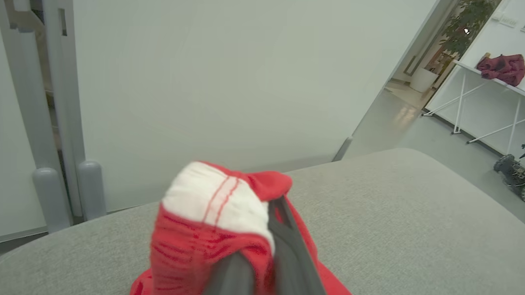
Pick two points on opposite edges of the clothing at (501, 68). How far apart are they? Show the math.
True size ≈ 25.5 cm
Edge pixels: (501, 55), (501, 80)
Size in pixels = 80 - 55 = 25 px
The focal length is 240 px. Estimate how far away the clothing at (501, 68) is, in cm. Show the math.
Depth = focal length × true size / size in pixels = 240 × 25.5 / 25 = 244.8 cm
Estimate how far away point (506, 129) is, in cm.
251.8
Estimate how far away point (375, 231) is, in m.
0.381
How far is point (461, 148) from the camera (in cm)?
254.0
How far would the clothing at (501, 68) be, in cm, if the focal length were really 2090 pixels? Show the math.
Depth = focal length × true size / size in pixels = 2090 × 25.5 / 25 = 2131.8 cm
